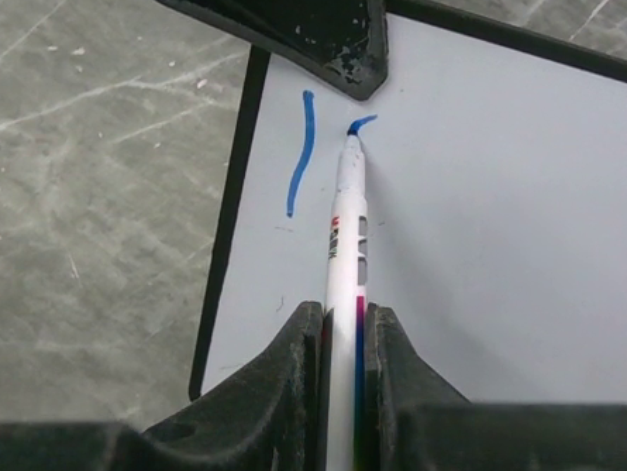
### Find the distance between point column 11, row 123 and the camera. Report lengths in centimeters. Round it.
Roughly 33 centimeters.

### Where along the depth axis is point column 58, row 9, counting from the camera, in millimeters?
It's 355 millimeters away.

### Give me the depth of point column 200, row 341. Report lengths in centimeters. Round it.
Depth: 27 centimeters.

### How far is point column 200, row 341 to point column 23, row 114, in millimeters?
About 166 millimeters.

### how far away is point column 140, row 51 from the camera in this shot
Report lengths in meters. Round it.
Looks like 0.36 meters.

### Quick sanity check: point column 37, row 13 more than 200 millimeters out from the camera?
Yep

